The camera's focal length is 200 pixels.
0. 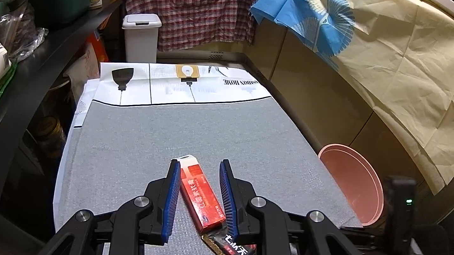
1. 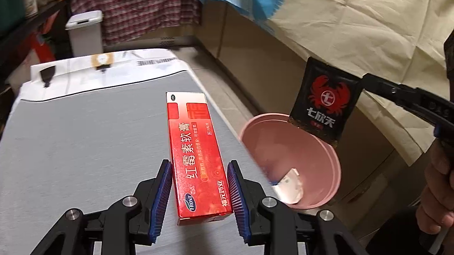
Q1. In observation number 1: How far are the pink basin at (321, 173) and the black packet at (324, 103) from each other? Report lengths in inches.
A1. 11.9 in

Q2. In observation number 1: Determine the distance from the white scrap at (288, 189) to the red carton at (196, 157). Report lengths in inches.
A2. 19.4 in

